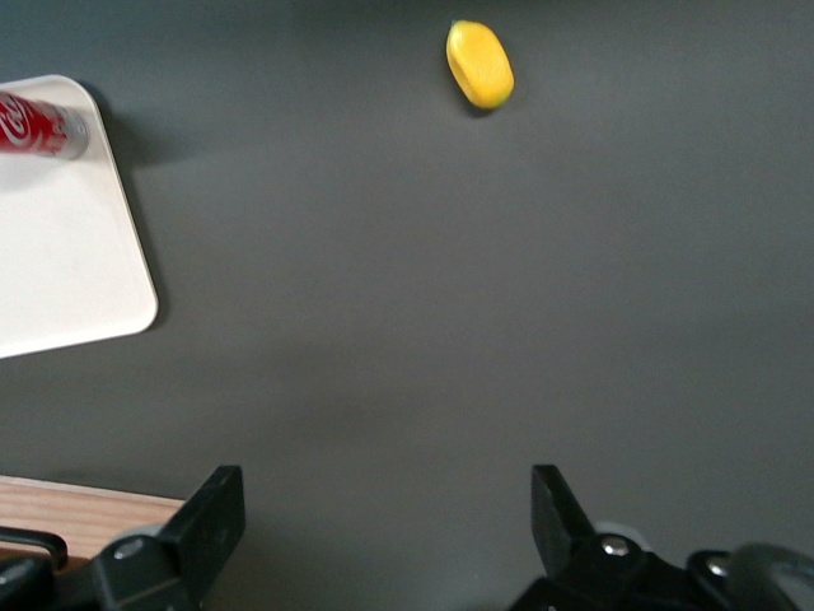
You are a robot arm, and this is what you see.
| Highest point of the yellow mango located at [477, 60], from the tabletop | 4 cm |
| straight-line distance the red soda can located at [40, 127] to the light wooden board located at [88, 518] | 41 cm |
